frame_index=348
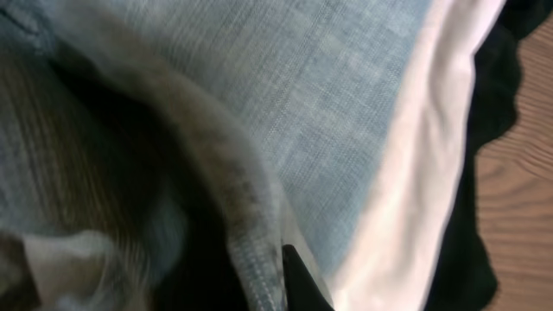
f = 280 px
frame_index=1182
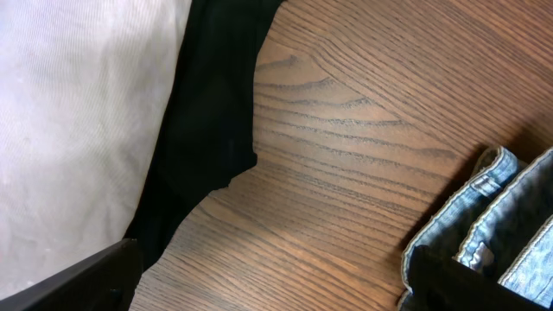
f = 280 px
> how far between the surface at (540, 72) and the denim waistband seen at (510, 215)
11.5 centimetres
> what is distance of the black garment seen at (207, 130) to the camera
18.8 centimetres
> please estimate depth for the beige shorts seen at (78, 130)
15.1 centimetres
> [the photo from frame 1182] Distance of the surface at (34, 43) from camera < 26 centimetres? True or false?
true
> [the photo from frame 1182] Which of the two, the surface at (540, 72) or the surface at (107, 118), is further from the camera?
the surface at (540, 72)
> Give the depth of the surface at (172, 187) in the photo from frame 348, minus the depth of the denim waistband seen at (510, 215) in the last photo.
-9.8 centimetres
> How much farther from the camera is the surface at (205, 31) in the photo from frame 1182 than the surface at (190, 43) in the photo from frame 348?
7.7 centimetres
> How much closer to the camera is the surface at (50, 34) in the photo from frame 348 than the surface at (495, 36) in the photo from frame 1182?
11.8 centimetres
